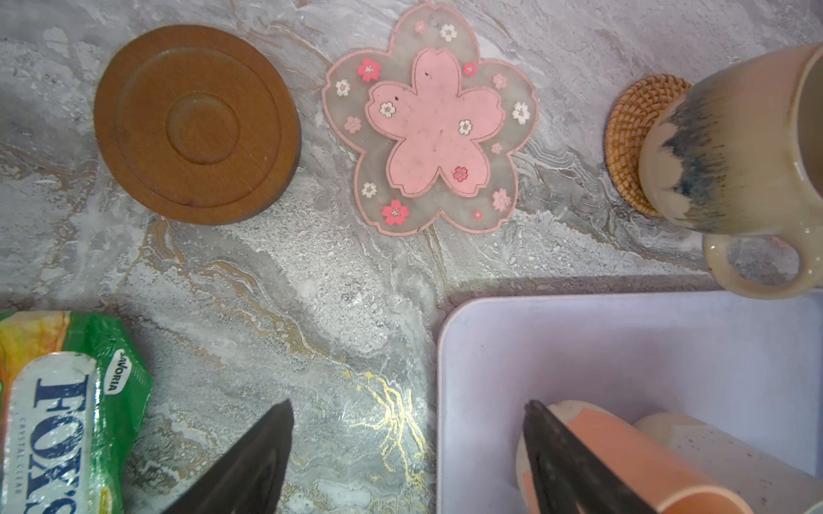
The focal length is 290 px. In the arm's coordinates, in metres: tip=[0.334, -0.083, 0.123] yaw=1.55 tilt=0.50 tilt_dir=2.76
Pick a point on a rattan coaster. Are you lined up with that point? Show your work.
Rattan coaster: pixel (628, 143)
Going straight down, the gripper lands at: (379, 329)
Offset right in the image ≈ 0.197 m
Offset up in the image ≈ 0.130 m
Image right, in the arm's axes = (cos(yaw), sin(yaw)) = (cos(1.55), sin(1.55)) = (0.021, 1.000)
Image up, in the arm's axes = (-sin(yaw), cos(yaw)) = (-1.000, 0.021)
Move = offset right × image right + offset up × image up = 0.197 × (0.021, 1.000) + 0.130 × (-1.000, 0.021) = (-0.126, 0.200) m
New position = tip + move = (0.334, -0.083) + (-0.126, 0.200) = (0.208, 0.117) m
Length of the move = √((-0.126)² + 0.200²) = 0.236 m
Lined up (within 0.02 m)? 0.236 ≥ 0.02, so no
